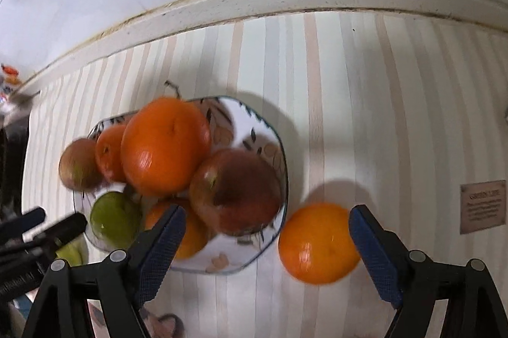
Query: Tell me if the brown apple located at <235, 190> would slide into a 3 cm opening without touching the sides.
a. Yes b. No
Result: b
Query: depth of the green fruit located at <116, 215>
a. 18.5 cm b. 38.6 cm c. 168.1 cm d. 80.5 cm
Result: a
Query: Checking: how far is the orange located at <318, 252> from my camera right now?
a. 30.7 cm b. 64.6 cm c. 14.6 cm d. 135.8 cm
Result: c
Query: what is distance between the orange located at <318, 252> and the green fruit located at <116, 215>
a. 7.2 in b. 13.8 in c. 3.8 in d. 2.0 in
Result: a
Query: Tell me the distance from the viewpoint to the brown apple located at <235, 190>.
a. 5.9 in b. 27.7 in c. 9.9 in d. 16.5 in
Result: a
